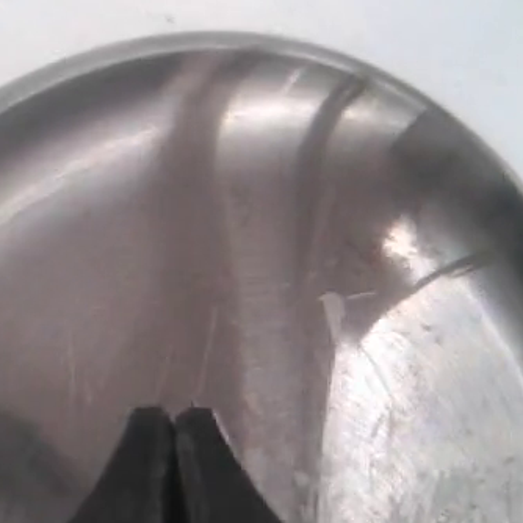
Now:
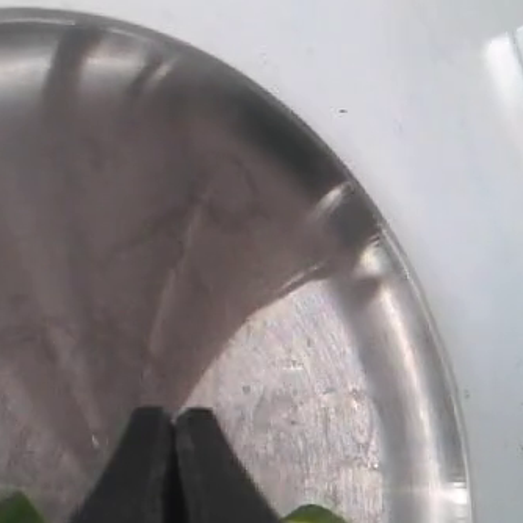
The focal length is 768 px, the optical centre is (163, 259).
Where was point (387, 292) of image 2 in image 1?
out of view
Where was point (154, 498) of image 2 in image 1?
on the gripper
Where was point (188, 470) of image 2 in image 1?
on the gripper
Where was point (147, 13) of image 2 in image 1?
[337, 42]
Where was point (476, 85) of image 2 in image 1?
out of view
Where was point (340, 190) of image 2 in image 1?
out of view
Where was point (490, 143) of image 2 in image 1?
out of view
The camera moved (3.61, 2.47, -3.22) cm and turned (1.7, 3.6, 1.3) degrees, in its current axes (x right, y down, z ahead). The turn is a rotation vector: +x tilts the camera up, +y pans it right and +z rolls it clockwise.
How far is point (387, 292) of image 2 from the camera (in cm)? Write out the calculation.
Match in image 1: out of view, so can't triangulate
Depth by eye ≈ 27.8 cm
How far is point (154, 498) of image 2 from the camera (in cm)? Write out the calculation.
Match in image 1: it moves with the camera, so can't triangulate
Depth by eye ≈ 8.8 cm
